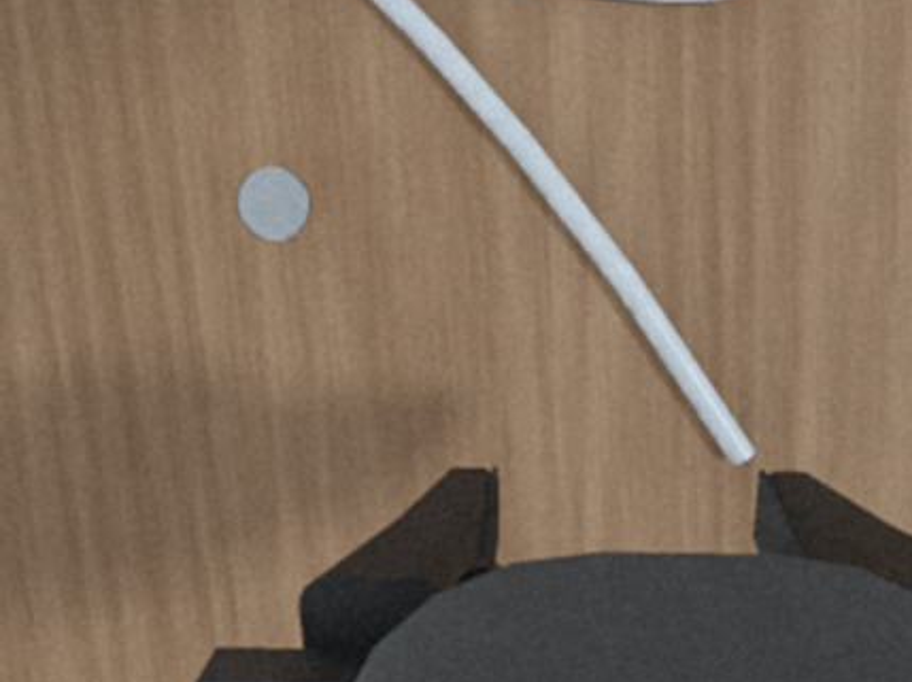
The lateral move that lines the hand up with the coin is 83 mm to the left.
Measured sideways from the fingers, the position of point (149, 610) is 126 mm to the left.
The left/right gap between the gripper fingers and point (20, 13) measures 147 mm to the left.
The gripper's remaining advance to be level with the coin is 90 mm.
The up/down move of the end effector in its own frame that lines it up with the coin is 31 mm up.
